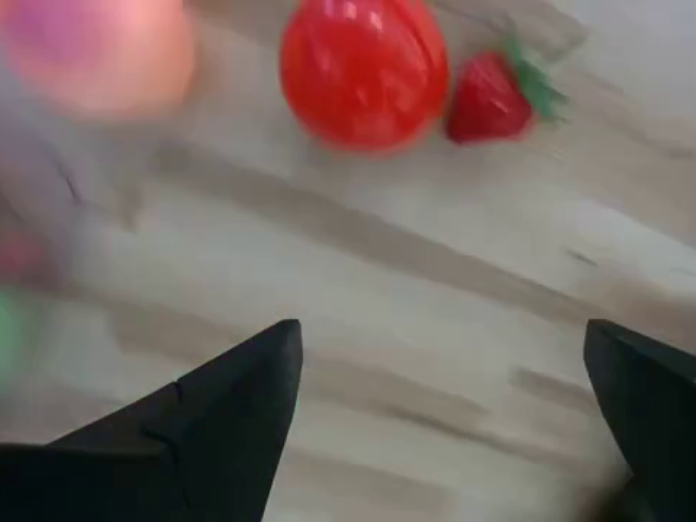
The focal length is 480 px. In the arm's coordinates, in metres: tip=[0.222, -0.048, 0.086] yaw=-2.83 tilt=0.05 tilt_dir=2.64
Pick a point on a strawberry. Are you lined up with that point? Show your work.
Strawberry: pixel (506, 96)
Spot straight below the gripper: (428, 211)
Gap right in the image ≈ 0.024 m
Gap up in the image ≈ 0.048 m
Image right, in the arm's axes = (cos(yaw), sin(yaw)) = (cos(-2.83), sin(-2.83)) = (-0.952, -0.307)
Image up, in the arm's axes = (-sin(yaw), cos(yaw)) = (0.307, -0.952)
Move = gap right * image right + gap up * image up = 0.024 * (-0.952, -0.307) + 0.048 * (0.307, -0.952) = (-0.008, -0.053) m
Goal = tip + move = (0.222, -0.048) + (-0.008, -0.053) = (0.214, -0.101) m
Length of the move = sqrt((-0.008)^2 + (-0.053)^2) = 0.054 m
Lined up (within 0.02 m)? 0.054 >= 0.02, so no
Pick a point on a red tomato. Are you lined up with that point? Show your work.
Red tomato: pixel (364, 73)
Spot straight below the gripper: (428, 211)
Gap right in the image ≈ -0.023 m
Gap up in the image ≈ 0.056 m
Image right, in the arm's axes = (cos(yaw), sin(yaw)) = (cos(-2.83), sin(-2.83)) = (-0.952, -0.307)
Image up, in the arm's axes = (-sin(yaw), cos(yaw)) = (0.307, -0.952)
Move = gap right * image right + gap up * image up = -0.023 * (-0.952, -0.307) + 0.056 * (0.307, -0.952) = (0.039, -0.046) m
Goal = tip + move = (0.222, -0.048) + (0.039, -0.046) = (0.261, -0.094) m
Length of the move = sqrt(0.039^2 + (-0.046)^2) = 0.060 m
Lined up (within 0.02 m)? 0.060 >= 0.02, so no
